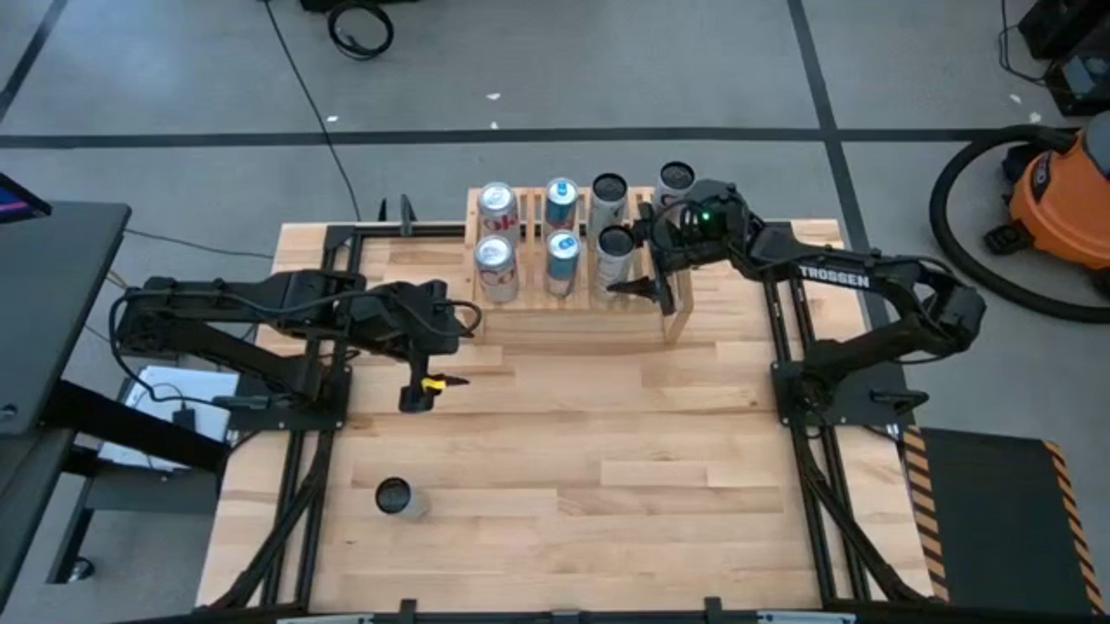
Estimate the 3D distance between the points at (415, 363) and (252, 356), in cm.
28.5
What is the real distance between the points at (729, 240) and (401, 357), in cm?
48.7
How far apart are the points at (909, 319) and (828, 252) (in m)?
0.131
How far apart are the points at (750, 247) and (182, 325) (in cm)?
78.9
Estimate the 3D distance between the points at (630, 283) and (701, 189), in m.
0.176
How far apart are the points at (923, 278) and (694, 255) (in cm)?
29.6
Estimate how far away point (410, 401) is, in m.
0.708
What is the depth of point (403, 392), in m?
0.725
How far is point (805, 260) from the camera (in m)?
0.754
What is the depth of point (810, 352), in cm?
92.7
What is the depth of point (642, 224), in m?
0.884
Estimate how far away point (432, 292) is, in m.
0.754
